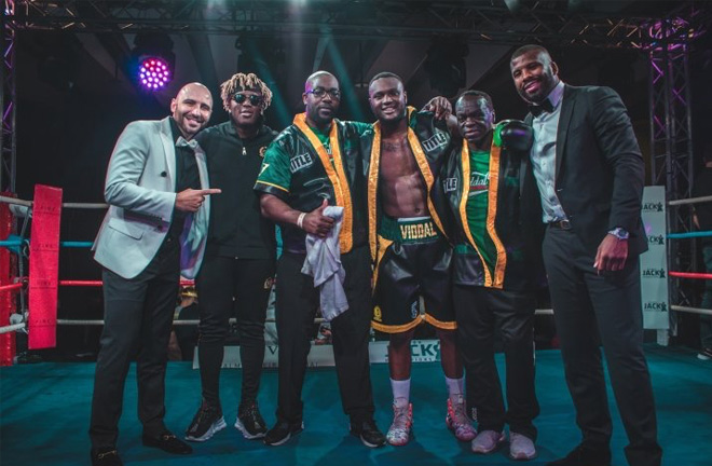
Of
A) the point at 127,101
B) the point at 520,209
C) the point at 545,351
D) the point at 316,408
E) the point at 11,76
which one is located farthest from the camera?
the point at 127,101

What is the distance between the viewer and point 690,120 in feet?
17.7

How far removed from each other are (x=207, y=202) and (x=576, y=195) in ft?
5.47

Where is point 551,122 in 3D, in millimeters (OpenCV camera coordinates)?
(820, -463, 2049)

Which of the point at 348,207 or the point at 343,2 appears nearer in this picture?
the point at 348,207

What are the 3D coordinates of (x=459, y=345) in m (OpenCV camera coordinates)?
(0.49, 0.54, 2.33)

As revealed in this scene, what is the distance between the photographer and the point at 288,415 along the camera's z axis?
2.30 m

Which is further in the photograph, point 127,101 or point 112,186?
point 127,101

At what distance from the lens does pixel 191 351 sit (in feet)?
15.8

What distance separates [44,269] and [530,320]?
3.11 metres

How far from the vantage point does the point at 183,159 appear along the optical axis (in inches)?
93.1

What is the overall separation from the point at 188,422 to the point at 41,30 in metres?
5.12

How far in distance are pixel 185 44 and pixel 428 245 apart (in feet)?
22.1

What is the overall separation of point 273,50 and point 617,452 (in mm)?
5544

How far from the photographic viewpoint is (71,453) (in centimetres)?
212

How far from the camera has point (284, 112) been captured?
377 inches

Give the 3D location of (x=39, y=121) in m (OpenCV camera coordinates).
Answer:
(-5.59, -1.97, 8.64)

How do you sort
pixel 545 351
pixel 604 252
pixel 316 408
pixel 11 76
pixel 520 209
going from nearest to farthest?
pixel 604 252
pixel 520 209
pixel 316 408
pixel 545 351
pixel 11 76

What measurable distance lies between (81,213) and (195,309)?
184 inches

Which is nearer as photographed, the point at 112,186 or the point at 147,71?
the point at 112,186

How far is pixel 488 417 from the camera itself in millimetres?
2201

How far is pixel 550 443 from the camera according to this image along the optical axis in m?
2.21

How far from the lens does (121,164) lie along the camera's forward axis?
2.15 meters
